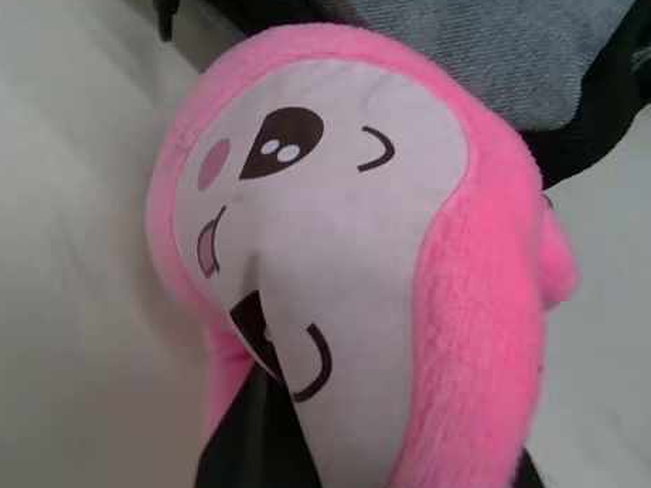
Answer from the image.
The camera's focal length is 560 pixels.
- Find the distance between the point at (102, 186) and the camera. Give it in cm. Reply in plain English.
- The point at (102, 186) sits about 12.4 centimeters away.
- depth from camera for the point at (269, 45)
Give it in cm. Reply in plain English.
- It's roughly 9.7 centimeters from the lens.
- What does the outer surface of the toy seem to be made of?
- It seems to be made of soft, fuzzy plush fabric.
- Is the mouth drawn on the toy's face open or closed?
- Open
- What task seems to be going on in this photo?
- A gripper seems to be grasping a pink plush toy, perhaps to pick it up.
